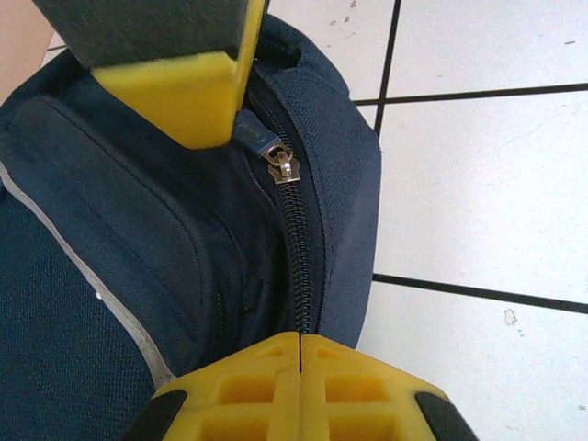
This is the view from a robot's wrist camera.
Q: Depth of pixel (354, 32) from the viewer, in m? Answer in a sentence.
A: I'd say 0.230 m.
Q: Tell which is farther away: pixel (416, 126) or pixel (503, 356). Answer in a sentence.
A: That's pixel (416, 126).
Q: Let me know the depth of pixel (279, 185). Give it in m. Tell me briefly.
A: 0.118 m, roughly.
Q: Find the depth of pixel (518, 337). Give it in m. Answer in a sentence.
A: That's 0.148 m.
